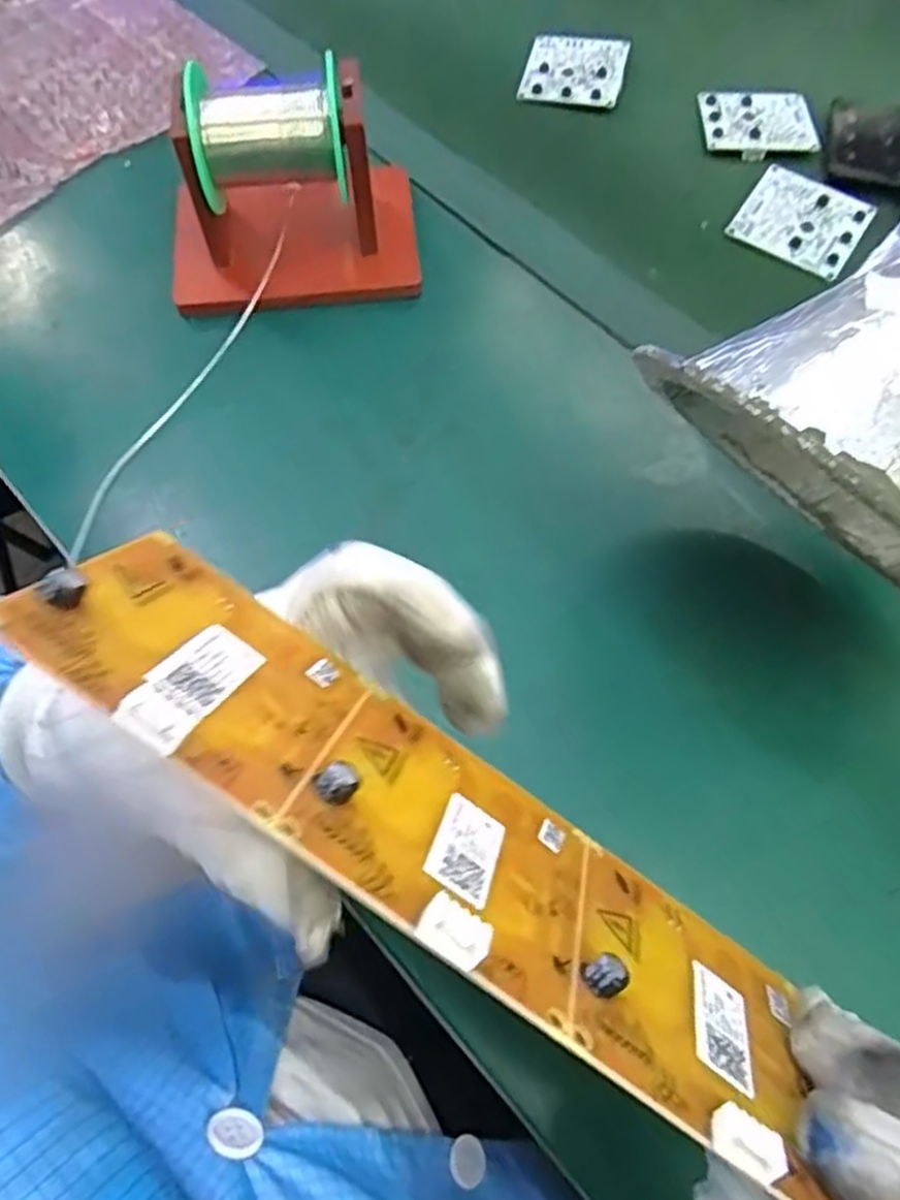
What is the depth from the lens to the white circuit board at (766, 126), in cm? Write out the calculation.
Opposite edges: (701, 127), (816, 127)
True span parallel to the image plane ≈ 7.7 cm
Apparent span = 816 - 701 = 115 px
Focal length ≈ 800 px
Depth = focal length * true span / apparent span = 800 * 7.7 / 115 = 53.6 cm
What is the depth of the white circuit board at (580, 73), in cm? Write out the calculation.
Opposite edges: (522, 72), (625, 72)
True span parallel to the image plane ≈ 7.2 cm
Apparent span = 625 - 522 = 103 px
Depth = focal length * true span / apparent span = 800 * 7.2 / 103 = 55.9 cm
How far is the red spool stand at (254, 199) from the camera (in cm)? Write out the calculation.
Opposite edges: (326, 53), (324, 304)
True span parallel to the image plane ≈ 13.5 cm
Apparent span = sqrt((326 - 324)^2 + (304 - 53)^2) = 251 px
Depth = focal length * true span / apparent span = 800 * 13.5 / 251 = 43.0 cm
